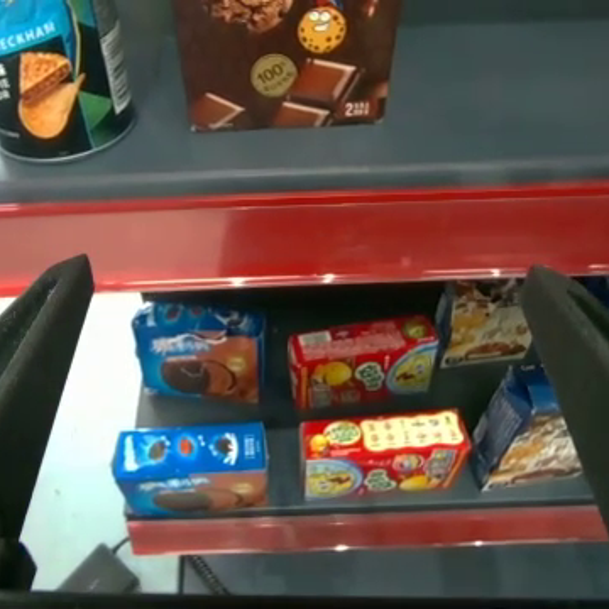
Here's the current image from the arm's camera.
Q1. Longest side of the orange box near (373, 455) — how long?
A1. 6.0 inches

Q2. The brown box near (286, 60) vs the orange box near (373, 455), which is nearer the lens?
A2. The brown box

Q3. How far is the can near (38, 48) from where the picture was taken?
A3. 8.5 inches

